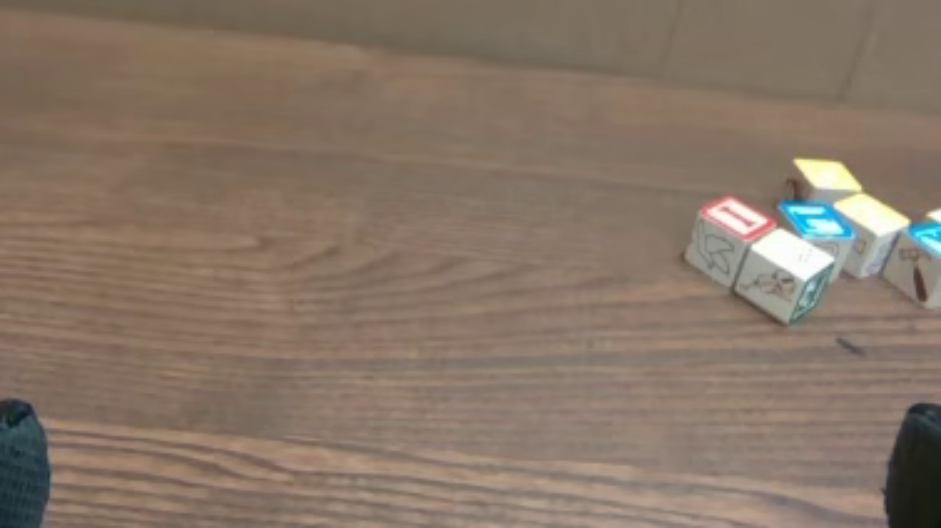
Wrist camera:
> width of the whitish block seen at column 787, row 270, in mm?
Looks like 39 millimetres.
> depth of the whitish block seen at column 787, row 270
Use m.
About 0.373 metres from the camera.
